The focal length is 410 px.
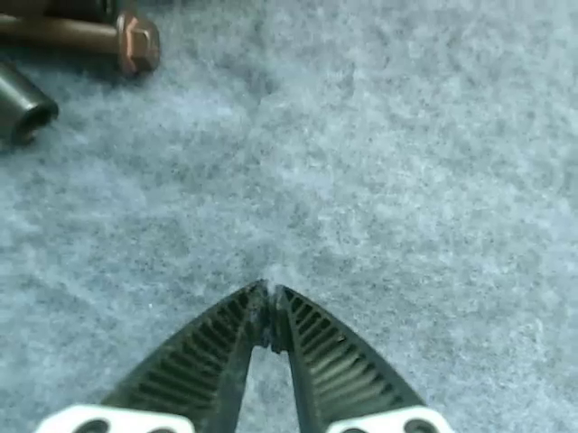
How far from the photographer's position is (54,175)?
4.87 inches

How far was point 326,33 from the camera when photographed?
0.483 feet

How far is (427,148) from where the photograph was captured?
14.7 cm

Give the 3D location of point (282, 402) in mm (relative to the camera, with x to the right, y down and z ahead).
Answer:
(-6, 58, 128)

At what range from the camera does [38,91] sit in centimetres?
11.9

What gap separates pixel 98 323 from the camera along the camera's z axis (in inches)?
4.79

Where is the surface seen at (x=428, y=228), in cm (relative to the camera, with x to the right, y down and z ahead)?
(4.4, 0.4, 14.1)

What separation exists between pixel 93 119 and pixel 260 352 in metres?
0.089

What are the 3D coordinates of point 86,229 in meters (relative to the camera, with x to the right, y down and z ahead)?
(-0.064, 0.004, 0.123)

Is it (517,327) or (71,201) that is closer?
(71,201)

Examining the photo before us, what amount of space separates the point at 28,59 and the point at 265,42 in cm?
7.5

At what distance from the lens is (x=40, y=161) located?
12.4cm

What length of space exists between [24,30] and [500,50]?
16.7 centimetres

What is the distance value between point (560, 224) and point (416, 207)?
59 mm

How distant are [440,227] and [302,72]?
0.072 metres

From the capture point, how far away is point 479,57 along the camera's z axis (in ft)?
0.521

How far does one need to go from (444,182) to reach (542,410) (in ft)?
0.291

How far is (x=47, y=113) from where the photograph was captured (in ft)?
0.403

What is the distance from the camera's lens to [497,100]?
0.516 ft

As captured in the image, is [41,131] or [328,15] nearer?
[41,131]
